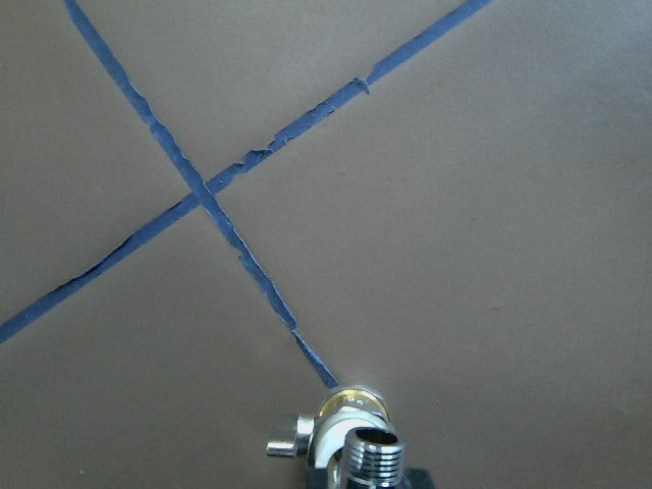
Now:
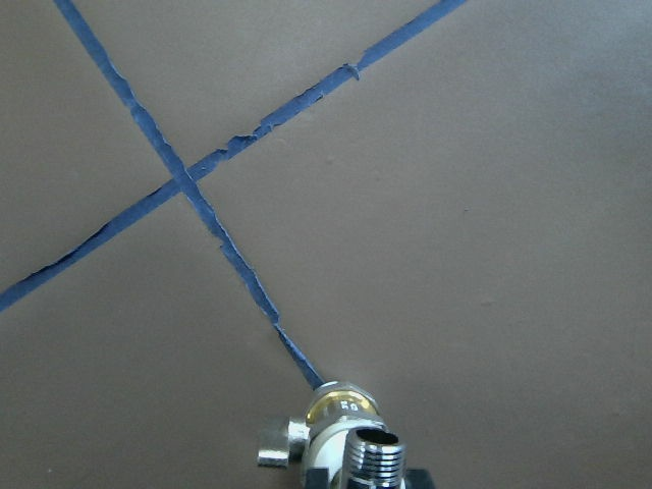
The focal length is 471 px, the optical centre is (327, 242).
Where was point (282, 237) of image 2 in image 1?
[298, 247]
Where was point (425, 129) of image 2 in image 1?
[434, 141]
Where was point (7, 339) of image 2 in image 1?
[39, 348]
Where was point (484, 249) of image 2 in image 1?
[492, 255]
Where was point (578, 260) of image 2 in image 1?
[583, 265]
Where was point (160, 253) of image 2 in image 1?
[182, 264]
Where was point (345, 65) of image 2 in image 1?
[356, 79]
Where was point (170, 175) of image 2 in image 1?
[189, 189]
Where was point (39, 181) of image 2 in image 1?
[64, 197]
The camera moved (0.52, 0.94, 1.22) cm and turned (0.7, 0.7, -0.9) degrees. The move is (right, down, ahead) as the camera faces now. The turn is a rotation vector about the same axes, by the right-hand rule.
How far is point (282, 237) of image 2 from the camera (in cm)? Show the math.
In image 1: (298, 247)
Lens distortion: small
Corrected for the turn = (298, 247) rotated by (-0.7, -0.7, 0.9) degrees = (292, 252)
Shift in y = 252 - 237 = 15 px
Pixels from centre = 252 - 242 = 10 px
Depth = (focal length * move down - pixels from centre * move ahead) / shift = (471 * 0.94 - 10 * 1.22) / 15 = (442.74 - 12.2) / 15 = 430.54 / 15 = 28.7 cm
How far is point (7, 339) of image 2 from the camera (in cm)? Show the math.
In image 1: (39, 348)
Lens distortion: small
Corrected for the turn = (39, 348) rotated by (-0.7, -0.7, 0.9) degrees = (29, 350)
Shift in x = 29 - 7 = 22 px
Pixels from centre = 29 - 327 = -298 px
Depth = (focal length * move right - pixels from centre * move ahead) / shift = (471 * 0.52 - (-298) * 1.22) / 22 = (244.92 - (-363.56)) / 22 = 608.48 / 22 = 27.7 cm
